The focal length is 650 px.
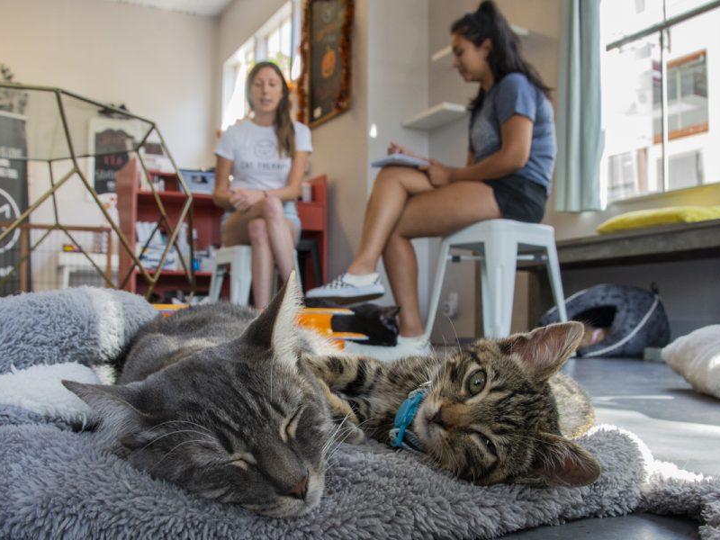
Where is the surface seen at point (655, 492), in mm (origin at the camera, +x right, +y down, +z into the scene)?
(438, 330, 964)

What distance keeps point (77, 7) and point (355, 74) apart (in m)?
5.26

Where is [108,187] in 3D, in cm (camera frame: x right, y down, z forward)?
(-332, -108, 854)

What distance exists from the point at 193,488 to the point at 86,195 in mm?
8372

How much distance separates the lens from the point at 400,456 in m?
1.03

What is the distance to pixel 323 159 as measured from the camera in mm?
6100

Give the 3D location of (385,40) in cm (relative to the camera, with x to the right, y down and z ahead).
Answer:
(21, -193, 544)

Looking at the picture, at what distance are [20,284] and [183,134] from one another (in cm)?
337

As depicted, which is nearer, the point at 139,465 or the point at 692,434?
the point at 139,465

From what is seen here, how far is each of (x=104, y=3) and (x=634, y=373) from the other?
8694mm

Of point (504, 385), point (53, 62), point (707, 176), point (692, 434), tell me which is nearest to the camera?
point (504, 385)

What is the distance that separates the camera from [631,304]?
3.61m

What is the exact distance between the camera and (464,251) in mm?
4871

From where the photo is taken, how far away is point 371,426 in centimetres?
124

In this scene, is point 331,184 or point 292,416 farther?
point 331,184

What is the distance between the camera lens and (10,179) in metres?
6.10

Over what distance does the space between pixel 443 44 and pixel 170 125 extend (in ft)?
16.2

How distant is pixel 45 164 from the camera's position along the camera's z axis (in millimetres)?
7824

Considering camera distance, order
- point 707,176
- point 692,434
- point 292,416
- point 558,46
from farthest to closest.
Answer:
point 558,46
point 707,176
point 692,434
point 292,416

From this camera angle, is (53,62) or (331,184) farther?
(53,62)

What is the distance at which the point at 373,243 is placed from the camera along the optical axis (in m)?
3.18

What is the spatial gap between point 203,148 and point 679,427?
8.59 metres

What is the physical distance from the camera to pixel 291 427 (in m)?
0.85
